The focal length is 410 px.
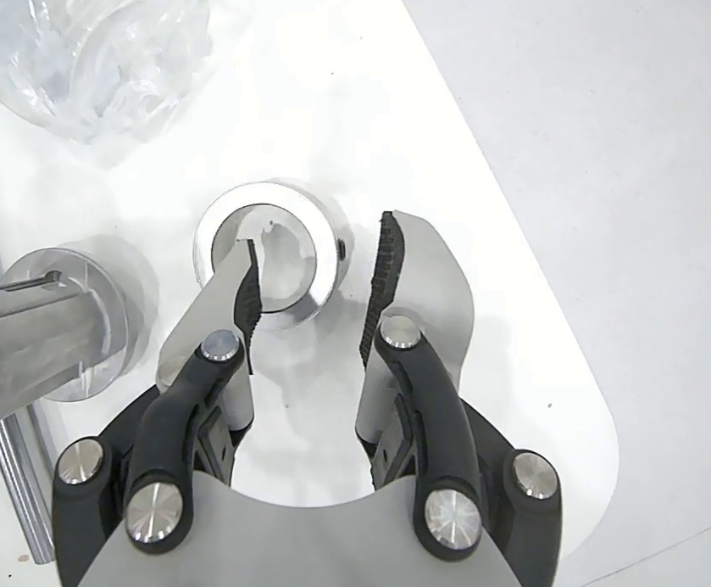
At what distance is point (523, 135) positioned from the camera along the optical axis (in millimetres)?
691

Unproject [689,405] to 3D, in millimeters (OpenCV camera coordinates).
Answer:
(590, 200, 761)

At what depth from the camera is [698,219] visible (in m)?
0.716

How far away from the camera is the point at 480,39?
2.185 ft

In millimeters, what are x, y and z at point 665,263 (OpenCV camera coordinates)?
(539, -49, 727)

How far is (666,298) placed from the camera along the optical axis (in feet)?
2.412

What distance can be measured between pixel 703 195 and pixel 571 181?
0.796 ft

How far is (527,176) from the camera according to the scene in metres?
0.702

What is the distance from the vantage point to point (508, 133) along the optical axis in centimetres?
69.0

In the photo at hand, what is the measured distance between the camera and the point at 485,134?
68.9 cm

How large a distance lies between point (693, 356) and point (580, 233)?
0.301 meters

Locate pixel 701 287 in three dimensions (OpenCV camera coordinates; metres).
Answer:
(0.606, -0.006, 0.732)

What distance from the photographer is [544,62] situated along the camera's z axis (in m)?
0.673

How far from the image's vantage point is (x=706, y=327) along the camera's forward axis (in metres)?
0.742
